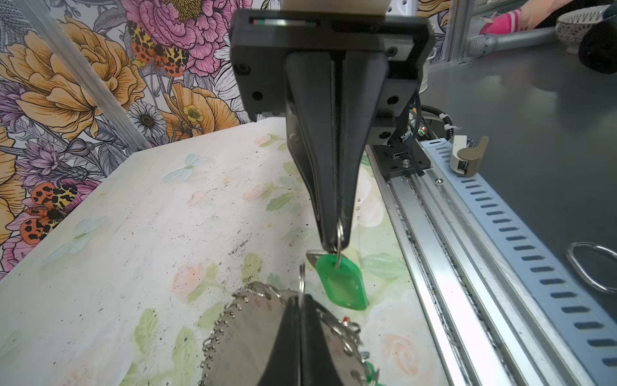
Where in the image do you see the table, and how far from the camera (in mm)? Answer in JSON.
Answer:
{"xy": [133, 250], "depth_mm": 370}

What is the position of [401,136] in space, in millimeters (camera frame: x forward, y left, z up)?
(372, -174, 79)

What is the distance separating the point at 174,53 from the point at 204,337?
0.677 meters

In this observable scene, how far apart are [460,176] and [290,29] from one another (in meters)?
0.310

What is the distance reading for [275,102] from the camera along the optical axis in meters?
0.130

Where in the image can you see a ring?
(339, 234)

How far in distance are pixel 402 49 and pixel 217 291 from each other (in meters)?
0.293

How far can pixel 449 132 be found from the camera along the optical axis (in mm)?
369

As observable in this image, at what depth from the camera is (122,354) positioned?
0.245 m

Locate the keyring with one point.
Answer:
(343, 283)

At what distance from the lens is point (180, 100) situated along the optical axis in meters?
0.692

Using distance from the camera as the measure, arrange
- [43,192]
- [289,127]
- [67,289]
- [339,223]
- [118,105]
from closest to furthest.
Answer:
[339,223]
[289,127]
[67,289]
[43,192]
[118,105]

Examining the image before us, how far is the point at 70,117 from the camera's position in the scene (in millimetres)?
599

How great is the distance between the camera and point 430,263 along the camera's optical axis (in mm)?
232

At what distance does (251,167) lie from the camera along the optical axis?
462 millimetres

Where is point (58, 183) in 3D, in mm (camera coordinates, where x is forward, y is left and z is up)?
(552, 618, 5)

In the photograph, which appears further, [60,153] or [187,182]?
[60,153]

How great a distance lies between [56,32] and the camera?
1.882 feet

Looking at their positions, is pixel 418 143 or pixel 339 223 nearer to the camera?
pixel 339 223

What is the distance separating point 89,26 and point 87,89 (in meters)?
0.166
